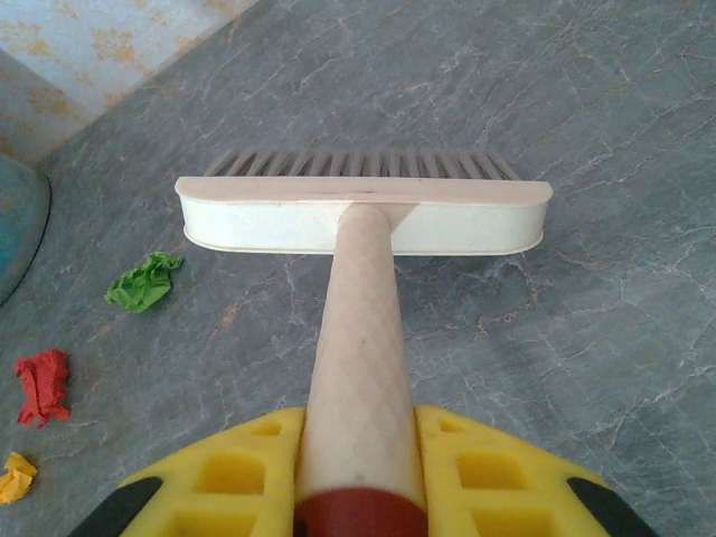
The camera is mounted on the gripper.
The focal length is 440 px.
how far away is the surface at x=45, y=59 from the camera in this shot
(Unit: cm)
Roughly 53.1 cm.
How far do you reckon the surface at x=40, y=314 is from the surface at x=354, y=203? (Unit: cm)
Approximately 48.3 cm.
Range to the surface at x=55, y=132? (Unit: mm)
Around 626 mm.
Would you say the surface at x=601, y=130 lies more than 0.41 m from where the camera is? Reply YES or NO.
NO
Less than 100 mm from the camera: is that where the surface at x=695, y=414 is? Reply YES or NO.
NO
